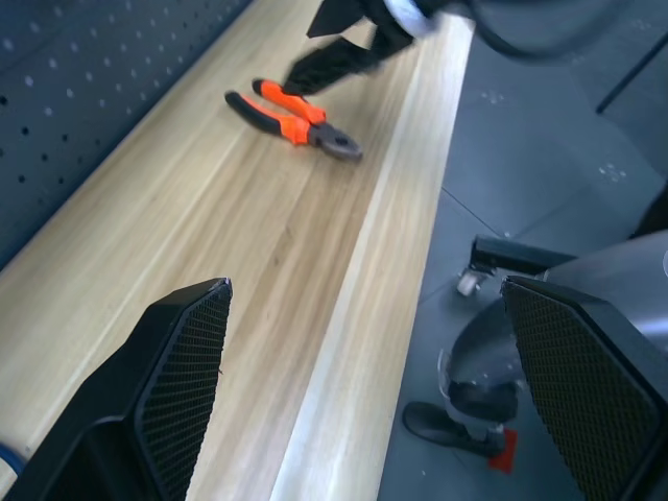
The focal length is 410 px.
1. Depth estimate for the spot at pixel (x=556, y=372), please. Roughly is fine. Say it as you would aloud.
three inches
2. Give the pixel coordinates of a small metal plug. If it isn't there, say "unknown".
unknown
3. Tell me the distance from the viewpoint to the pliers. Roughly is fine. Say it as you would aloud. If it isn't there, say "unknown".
fourteen inches
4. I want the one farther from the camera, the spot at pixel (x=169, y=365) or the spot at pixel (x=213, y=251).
the spot at pixel (x=213, y=251)
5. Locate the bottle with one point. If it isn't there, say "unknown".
unknown
